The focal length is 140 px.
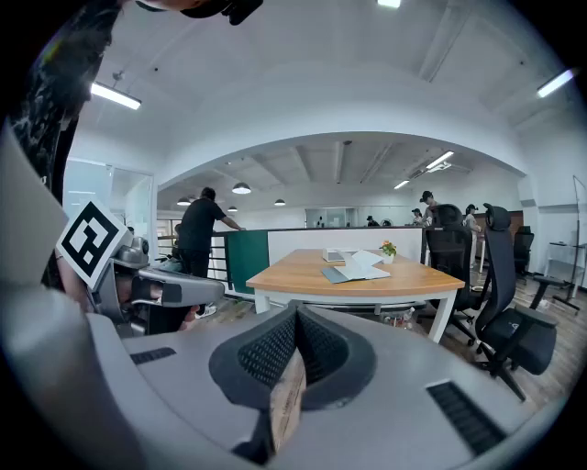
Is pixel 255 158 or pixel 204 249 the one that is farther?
pixel 255 158

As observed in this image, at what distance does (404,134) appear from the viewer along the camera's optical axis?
1.28 meters

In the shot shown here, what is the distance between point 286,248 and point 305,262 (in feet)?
2.38

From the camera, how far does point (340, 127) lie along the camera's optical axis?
1464mm

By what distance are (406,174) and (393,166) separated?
0.81 m

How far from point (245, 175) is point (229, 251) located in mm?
4090

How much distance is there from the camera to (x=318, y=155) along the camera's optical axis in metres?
4.24

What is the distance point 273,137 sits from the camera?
1.67 metres

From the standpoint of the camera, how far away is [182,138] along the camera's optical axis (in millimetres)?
2049

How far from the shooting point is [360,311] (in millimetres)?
1490

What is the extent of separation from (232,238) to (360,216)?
569.6cm

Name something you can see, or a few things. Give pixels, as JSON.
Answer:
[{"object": "notebook", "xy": [359, 268]}]

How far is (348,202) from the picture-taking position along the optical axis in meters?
6.03

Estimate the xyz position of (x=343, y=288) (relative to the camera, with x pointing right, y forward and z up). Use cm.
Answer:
(18.9, 52.0, -20.7)

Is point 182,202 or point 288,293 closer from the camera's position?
point 288,293

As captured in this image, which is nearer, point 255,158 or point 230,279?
point 230,279

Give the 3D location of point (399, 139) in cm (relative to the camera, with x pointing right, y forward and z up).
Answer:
(140.3, 139.6, 133.1)

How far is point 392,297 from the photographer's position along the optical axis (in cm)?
47.3
